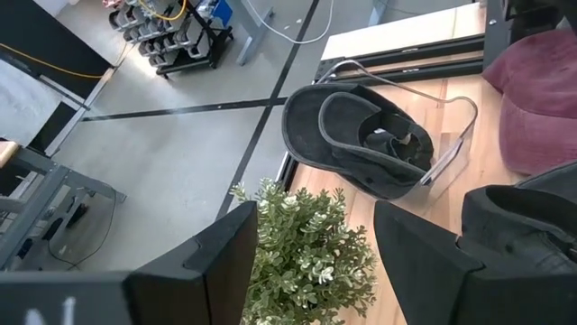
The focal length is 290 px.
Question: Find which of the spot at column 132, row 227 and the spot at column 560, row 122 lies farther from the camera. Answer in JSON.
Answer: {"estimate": "spot at column 132, row 227"}

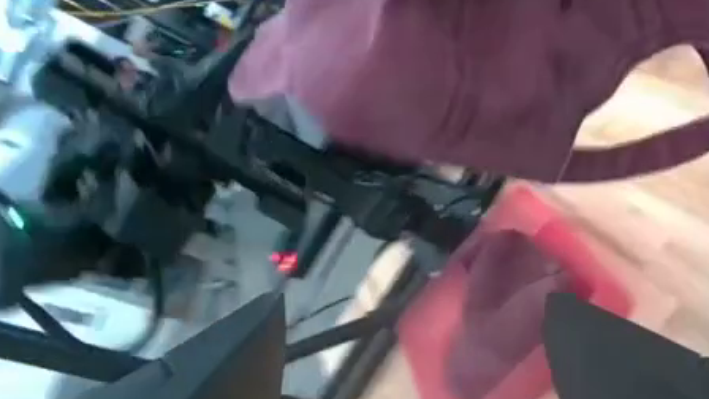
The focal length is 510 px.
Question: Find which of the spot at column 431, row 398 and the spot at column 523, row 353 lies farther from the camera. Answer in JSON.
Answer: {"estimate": "spot at column 431, row 398"}

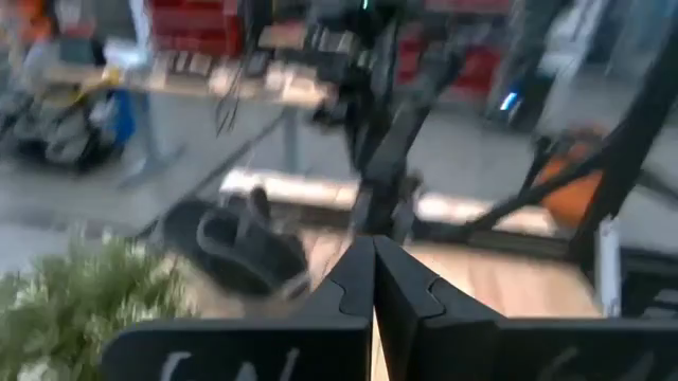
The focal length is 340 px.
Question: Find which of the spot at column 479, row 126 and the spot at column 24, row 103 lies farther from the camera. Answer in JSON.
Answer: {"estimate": "spot at column 479, row 126"}

